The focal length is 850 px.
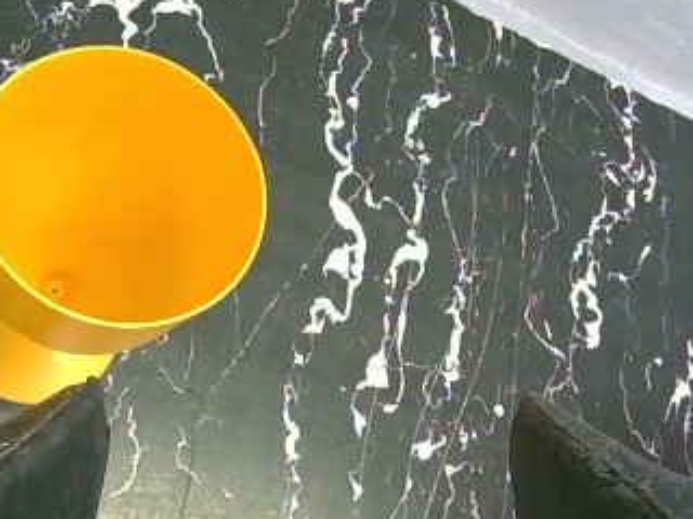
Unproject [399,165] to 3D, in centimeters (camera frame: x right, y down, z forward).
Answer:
(3.0, -5.4, 49.3)

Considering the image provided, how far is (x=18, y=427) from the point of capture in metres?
0.118

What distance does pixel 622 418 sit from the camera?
0.519m

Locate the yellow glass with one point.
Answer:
[113,213]

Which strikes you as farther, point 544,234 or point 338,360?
point 544,234

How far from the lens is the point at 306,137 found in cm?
46.8

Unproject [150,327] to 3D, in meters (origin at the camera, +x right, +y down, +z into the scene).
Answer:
(-0.053, 0.018, 0.226)

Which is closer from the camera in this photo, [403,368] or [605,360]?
[403,368]

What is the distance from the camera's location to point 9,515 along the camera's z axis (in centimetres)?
10.0

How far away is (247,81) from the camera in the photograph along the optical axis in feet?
1.512

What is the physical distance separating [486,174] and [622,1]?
156 mm

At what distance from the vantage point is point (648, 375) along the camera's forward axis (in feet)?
1.770

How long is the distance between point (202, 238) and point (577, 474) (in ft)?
0.616

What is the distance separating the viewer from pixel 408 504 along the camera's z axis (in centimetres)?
43.1

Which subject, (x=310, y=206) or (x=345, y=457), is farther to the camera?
(x=310, y=206)

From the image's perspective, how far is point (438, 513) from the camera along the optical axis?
0.438 metres

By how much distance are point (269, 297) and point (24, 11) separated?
0.599 ft

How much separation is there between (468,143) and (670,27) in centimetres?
17.7
